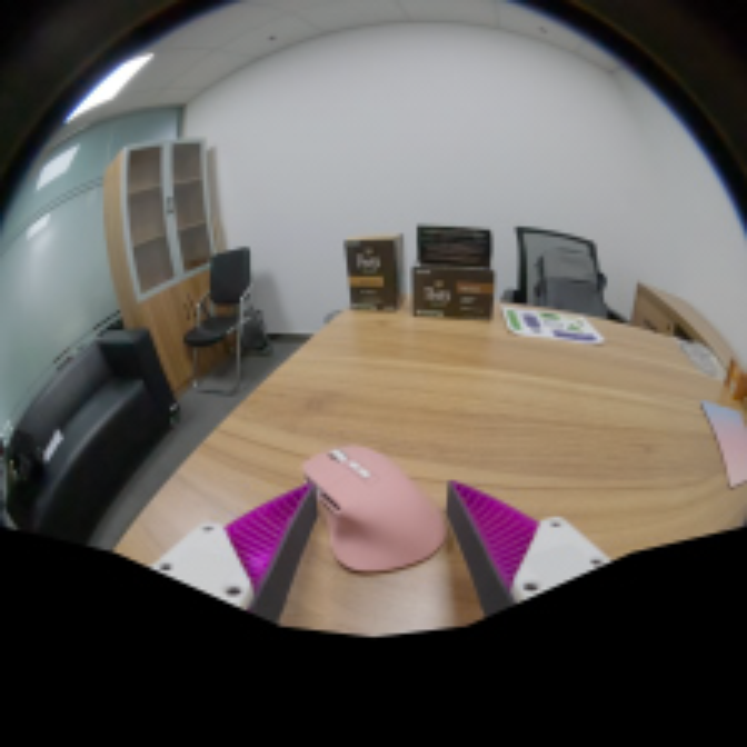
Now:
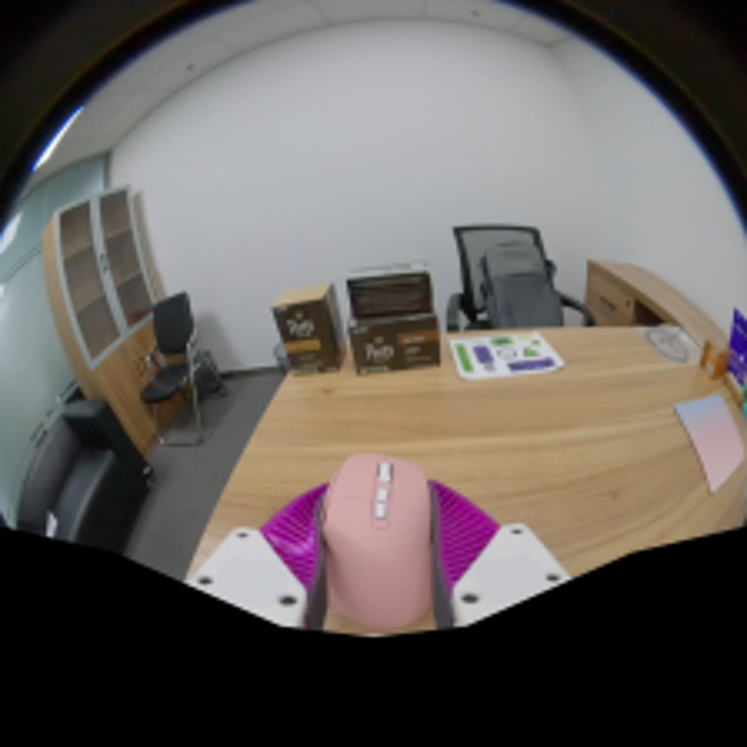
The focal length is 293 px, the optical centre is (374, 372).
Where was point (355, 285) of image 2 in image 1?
[424, 231]
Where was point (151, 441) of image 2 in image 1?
[184, 383]
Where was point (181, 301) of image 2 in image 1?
[242, 255]
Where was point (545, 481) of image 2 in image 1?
[581, 419]
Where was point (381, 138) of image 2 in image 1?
[458, 134]
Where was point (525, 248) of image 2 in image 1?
[580, 257]
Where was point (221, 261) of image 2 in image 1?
[288, 225]
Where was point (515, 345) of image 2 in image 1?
[561, 320]
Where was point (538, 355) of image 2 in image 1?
[581, 331]
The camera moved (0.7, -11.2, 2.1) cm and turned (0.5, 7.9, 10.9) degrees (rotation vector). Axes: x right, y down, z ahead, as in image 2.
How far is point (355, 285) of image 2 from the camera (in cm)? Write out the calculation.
In image 1: (424, 231)
Lens distortion: too large to triangulate
Estimated depth ≈ 45.5 cm
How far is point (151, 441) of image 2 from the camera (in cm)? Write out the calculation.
In image 1: (184, 383)
Lens distortion: too large to triangulate
Estimated depth ≈ 158.9 cm
